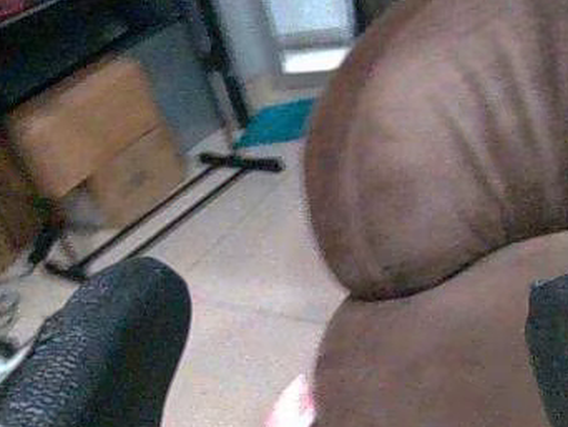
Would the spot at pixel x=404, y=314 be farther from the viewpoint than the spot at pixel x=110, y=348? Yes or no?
yes

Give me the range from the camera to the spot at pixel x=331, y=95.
83.6 cm or so.

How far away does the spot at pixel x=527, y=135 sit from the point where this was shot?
Depth: 83.6 cm.

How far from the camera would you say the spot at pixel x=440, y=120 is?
81.6 cm, roughly.

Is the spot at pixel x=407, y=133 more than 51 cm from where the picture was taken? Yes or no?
yes

